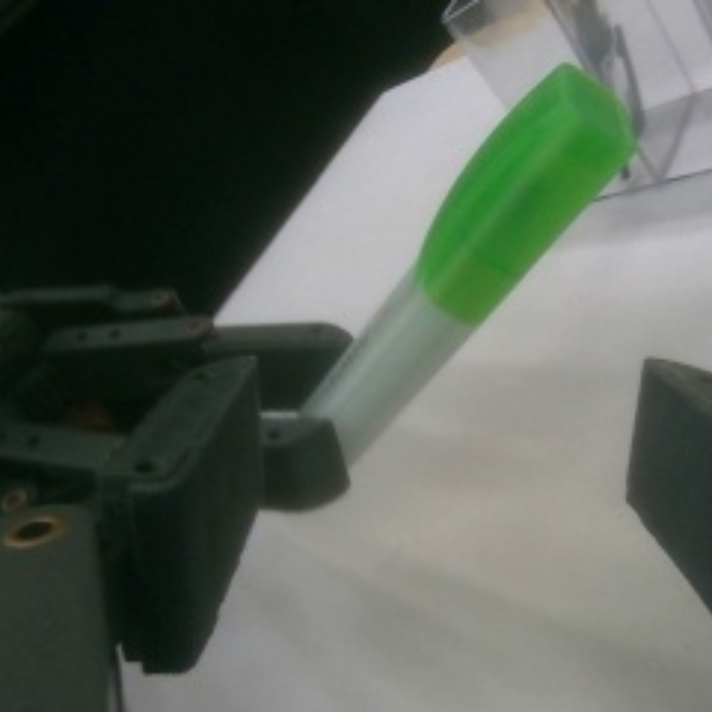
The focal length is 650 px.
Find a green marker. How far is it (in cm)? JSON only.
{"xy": [556, 149], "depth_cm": 9.0}
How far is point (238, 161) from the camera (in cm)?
132.6
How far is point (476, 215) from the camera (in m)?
0.100
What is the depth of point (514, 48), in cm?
23.7
